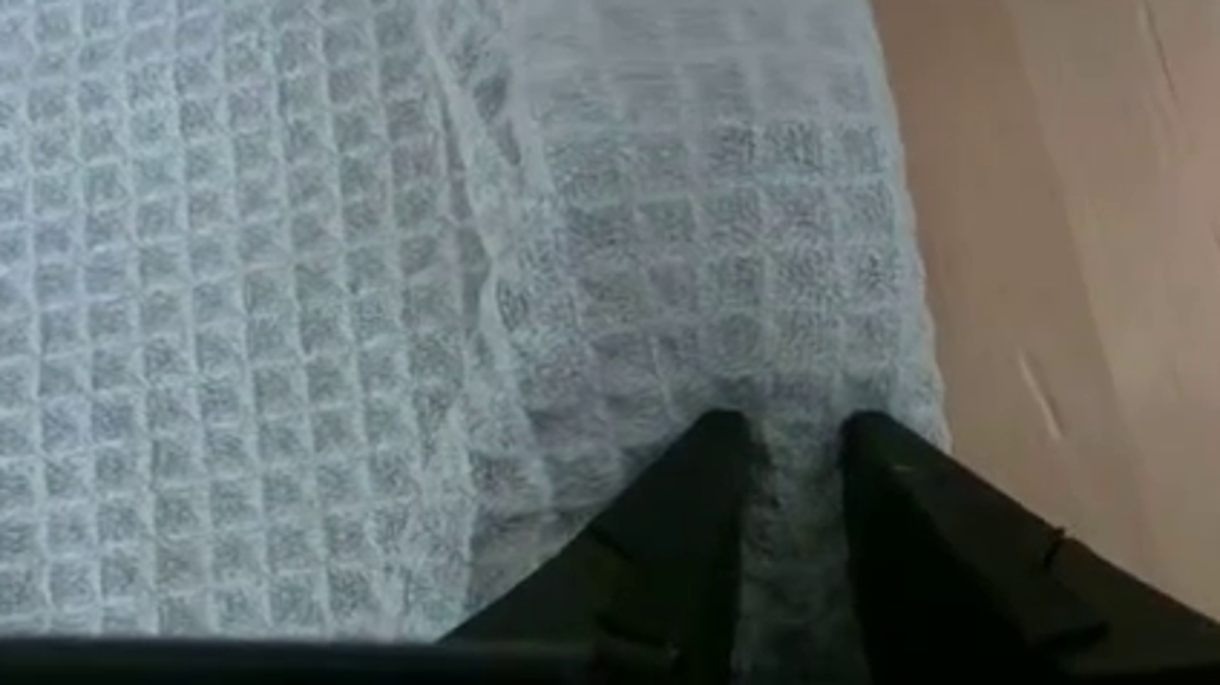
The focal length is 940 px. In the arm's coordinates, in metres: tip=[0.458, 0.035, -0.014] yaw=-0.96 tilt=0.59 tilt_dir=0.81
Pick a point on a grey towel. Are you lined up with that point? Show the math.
Grey towel: at (772, 398)
Where the gripper would land: (793, 465)
Gap right in the image ≈ -0.002 m
Gap up in the image ≈ 0.008 m
Image right, in the arm's axes = (cos(yaw), sin(yaw)) = (cos(-0.96), sin(-0.96)) = (0.574, -0.819)
Image up, in the arm's axes = (-sin(yaw), cos(yaw)) = (0.819, 0.574)
Move = gap right · image right + gap up · image up = -0.002 · (0.574, -0.819) + 0.008 · (0.819, 0.574) = (0.005, 0.006) m
Target = tip + move = (0.458, 0.035) + (0.005, 0.006) = (0.463, 0.041) m
Distance to move = √(0.005² + 0.006²) = 0.008 m
Lined up (within 0.02 m)? 0.008 < 0.02, so yes
